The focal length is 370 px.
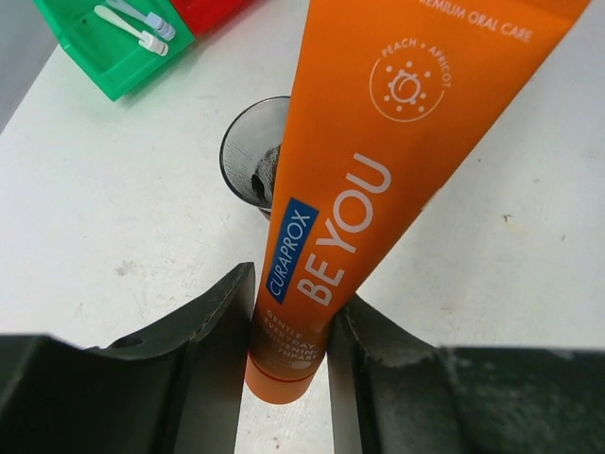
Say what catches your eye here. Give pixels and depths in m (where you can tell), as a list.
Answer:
- clear cup [248, 156]
- orange toothpaste tube [378, 142]: 0.072 m

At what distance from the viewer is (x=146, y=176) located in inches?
16.59

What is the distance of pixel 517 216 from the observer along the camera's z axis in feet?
1.119

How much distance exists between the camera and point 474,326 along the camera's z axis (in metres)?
0.325

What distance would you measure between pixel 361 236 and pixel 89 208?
0.427 metres

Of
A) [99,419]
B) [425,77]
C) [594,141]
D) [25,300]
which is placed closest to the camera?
[99,419]

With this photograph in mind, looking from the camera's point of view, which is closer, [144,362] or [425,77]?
[144,362]

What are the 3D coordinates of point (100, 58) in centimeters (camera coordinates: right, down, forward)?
(-25.0, -21.7, 46.0)

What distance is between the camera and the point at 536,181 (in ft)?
1.135

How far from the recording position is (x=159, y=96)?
1.460 ft

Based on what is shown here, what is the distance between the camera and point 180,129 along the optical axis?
428 millimetres

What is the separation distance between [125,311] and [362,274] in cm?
36.2

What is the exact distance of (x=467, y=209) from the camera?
1.149ft

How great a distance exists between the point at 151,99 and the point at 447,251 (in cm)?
37.7

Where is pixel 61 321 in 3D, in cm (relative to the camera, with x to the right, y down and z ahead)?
(-25.7, 9.7, 39.6)

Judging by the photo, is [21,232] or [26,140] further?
[26,140]

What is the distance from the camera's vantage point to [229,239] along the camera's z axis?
0.385 metres

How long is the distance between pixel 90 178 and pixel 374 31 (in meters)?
0.453
